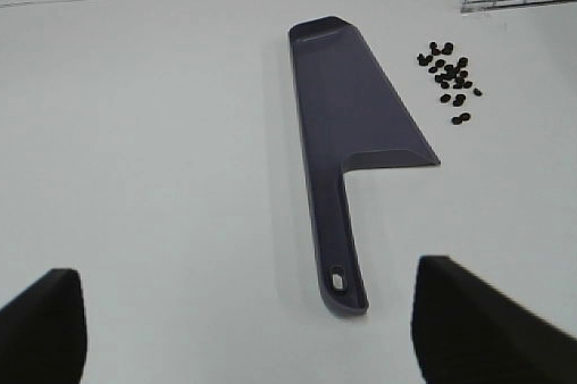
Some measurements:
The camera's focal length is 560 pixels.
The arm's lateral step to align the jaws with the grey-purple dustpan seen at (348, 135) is 9.5 cm right.
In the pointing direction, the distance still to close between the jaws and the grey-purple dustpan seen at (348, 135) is 34.6 cm.
